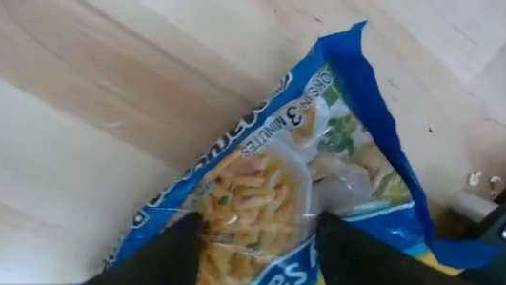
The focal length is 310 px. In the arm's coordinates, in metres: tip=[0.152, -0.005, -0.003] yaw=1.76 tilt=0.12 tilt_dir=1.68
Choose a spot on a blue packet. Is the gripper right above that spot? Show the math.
Blue packet: at (302, 206)
Spot straight below the gripper: (260, 226)
Offset right in the image ~ 0.011 m
Offset up in the image ~ 0.013 m
Image right, in the arm's axes = (cos(yaw), sin(yaw)) = (cos(1.76), sin(1.76)) = (-0.188, 0.982)
Image up, in the arm's axes = (-sin(yaw), cos(yaw)) = (-0.982, -0.188)
Move = offset right * image right + offset up * image up = 0.011 * (-0.188, 0.982) + 0.013 * (-0.982, -0.188) = (-0.015, 0.008) m
Goal = tip + move = (0.152, -0.005) + (-0.015, 0.008) = (0.137, 0.003) m
Length of the move = sqrt((-0.015)**2 + 0.008**2) = 0.017 m
Lined up (within 0.02 m)? 0.017 < 0.02, so yes
